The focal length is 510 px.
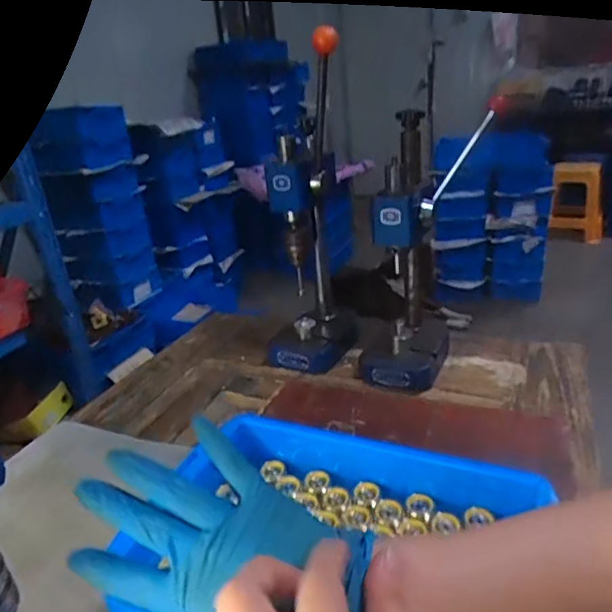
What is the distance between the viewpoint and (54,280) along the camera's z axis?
138.0 centimetres

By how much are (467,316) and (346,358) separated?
134.1 centimetres

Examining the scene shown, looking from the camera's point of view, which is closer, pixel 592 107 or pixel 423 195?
pixel 423 195

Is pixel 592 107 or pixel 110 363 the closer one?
pixel 110 363

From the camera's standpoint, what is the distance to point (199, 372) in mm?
969

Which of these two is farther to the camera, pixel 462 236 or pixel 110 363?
pixel 462 236

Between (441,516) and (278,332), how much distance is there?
0.612 m

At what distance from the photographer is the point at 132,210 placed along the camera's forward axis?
1871mm

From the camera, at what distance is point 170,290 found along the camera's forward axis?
2205 millimetres

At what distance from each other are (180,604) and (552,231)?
2.668 m

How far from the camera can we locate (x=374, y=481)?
1.791 ft

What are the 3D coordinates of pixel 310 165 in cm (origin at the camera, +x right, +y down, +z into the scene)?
(0.7, -22.2, 81.0)

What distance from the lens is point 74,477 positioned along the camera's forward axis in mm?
649

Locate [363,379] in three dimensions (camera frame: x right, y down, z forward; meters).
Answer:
(0.098, 0.124, 0.868)

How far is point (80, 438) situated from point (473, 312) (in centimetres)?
176.8

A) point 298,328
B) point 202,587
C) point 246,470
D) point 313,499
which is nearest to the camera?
point 202,587

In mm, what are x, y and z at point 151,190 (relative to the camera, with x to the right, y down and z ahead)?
(-630, -473, 2097)

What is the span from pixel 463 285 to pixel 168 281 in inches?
50.23

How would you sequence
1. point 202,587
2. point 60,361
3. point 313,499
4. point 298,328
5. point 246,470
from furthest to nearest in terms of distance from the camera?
1. point 60,361
2. point 298,328
3. point 313,499
4. point 246,470
5. point 202,587

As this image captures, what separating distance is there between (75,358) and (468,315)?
1.517 meters

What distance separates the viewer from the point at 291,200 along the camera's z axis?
0.829m

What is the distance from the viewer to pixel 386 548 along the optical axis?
0.246 meters

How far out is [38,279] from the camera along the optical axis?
137.8 cm
